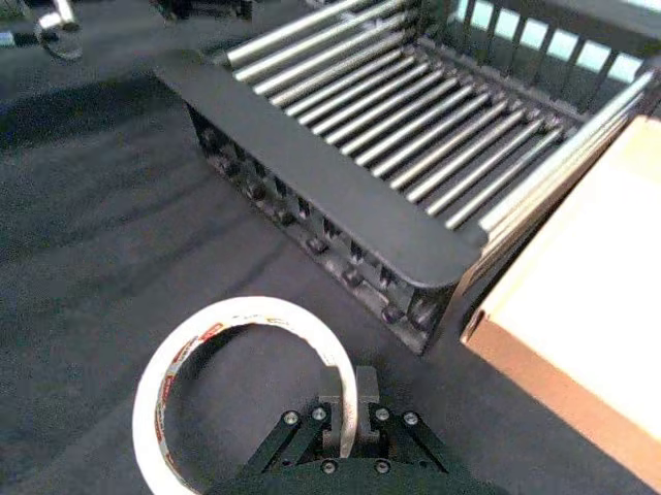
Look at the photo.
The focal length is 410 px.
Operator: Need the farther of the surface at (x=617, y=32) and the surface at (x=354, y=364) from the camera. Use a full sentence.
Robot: Of the two, the surface at (x=617, y=32) and the surface at (x=354, y=364), the farther is the surface at (x=617, y=32).
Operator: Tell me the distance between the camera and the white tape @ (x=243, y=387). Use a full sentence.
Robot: In this image, the depth of the white tape @ (x=243, y=387) is roughly 21.3 centimetres.
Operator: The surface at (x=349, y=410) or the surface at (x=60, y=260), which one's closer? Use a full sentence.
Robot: Measured from the camera, the closer of the surface at (x=60, y=260) and the surface at (x=349, y=410) is the surface at (x=349, y=410).
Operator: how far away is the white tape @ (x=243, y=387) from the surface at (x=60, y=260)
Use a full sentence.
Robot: A straight line from the surface at (x=60, y=260) to the white tape @ (x=243, y=387) would be 15.7 centimetres long.
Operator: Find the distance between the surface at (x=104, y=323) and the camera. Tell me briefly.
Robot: The surface at (x=104, y=323) is at a depth of 23.7 centimetres.
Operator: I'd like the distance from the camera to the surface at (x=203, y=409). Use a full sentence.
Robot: Measured from the camera, the surface at (x=203, y=409) is 20.7 centimetres away.
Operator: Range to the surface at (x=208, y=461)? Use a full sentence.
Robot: The camera sees the surface at (x=208, y=461) at a depth of 19.2 centimetres.
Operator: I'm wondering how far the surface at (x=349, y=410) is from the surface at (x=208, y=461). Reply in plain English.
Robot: Straight-line distance, the surface at (x=208, y=461) to the surface at (x=349, y=410): 7.6 centimetres.
